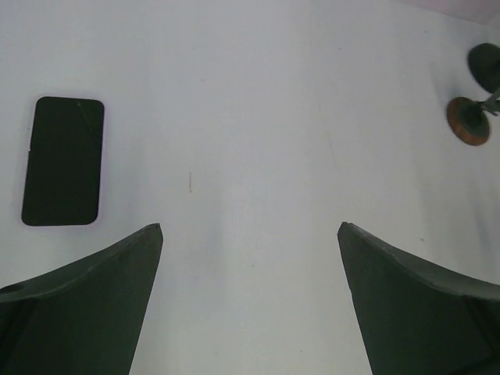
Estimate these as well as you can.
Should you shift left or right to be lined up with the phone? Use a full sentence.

For alignment with the phone, the direction of travel is left.

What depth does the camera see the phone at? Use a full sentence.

As far as I can tell, the phone is 12 inches from the camera.

